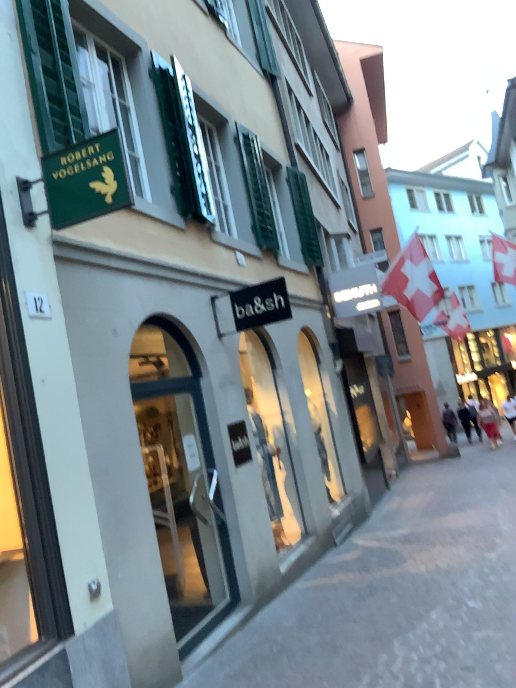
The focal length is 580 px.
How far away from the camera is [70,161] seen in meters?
3.42

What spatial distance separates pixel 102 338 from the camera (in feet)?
13.1

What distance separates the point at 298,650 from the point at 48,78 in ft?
14.1

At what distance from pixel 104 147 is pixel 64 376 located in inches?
54.0

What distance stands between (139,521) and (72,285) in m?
1.65

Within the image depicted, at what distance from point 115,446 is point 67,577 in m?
0.91

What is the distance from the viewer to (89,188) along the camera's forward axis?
3344mm

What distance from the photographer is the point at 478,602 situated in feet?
14.0

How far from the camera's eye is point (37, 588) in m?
3.05

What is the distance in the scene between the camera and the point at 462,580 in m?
4.73

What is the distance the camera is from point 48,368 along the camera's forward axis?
336 cm

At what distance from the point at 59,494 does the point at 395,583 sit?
311 centimetres

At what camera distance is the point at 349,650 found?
3828mm

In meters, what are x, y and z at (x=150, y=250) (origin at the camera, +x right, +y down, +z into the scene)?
(-0.86, -0.70, 4.72)

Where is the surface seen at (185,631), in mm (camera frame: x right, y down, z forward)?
(-540, 2237, 4395)

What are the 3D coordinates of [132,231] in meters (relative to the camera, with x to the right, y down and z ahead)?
(-1.02, -0.86, 4.75)

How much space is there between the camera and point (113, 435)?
12.6 feet
